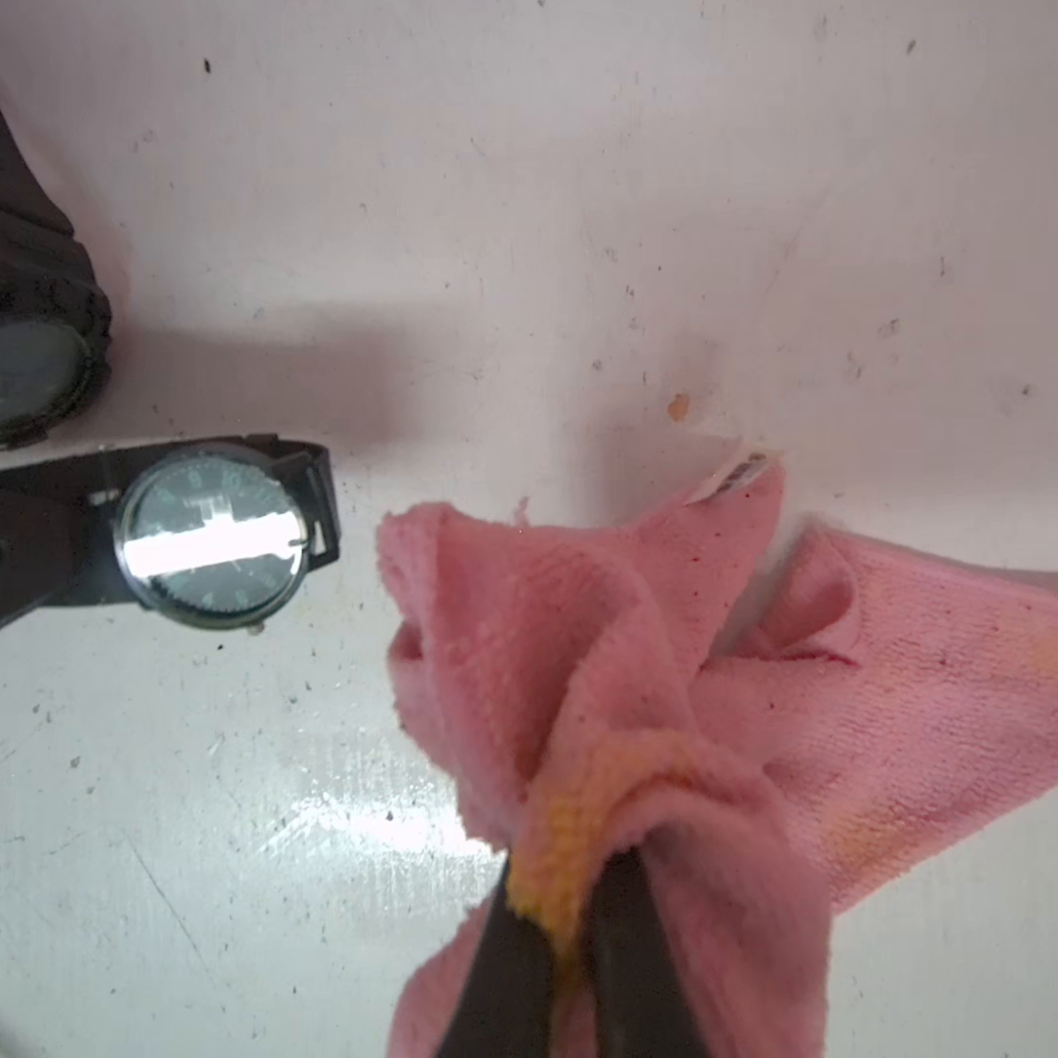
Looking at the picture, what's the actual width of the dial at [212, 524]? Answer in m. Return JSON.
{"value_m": 0.040}
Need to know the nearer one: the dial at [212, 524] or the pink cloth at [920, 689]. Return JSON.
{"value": "dial"}
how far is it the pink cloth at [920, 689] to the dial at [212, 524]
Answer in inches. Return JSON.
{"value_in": 7.3}
